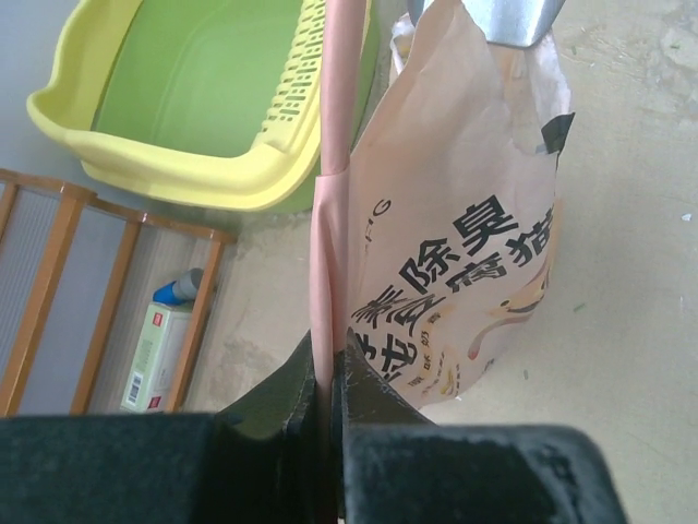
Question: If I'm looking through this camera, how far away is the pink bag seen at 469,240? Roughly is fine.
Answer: 178 mm, roughly.

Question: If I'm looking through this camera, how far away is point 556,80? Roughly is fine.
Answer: 162 mm, roughly.

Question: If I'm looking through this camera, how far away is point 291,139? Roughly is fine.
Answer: 345 mm, roughly.

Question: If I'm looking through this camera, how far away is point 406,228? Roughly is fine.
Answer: 158 mm, roughly.

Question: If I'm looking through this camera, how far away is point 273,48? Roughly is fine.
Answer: 515 mm, roughly.

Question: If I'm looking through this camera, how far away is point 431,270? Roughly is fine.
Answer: 180 mm, roughly.

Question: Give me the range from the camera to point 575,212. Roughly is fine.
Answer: The camera is 329 mm from point 575,212.

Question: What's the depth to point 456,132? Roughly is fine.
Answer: Estimated at 144 mm.

